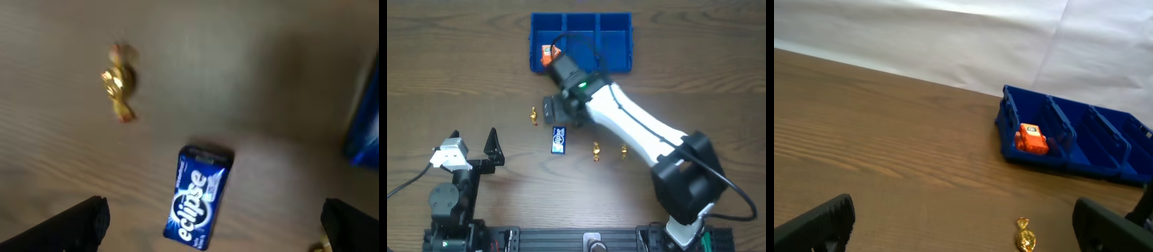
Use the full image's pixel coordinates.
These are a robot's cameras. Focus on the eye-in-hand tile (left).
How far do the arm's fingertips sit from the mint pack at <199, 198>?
7.4 cm
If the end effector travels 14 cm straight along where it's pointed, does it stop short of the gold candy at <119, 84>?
nope
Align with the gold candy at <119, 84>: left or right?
left
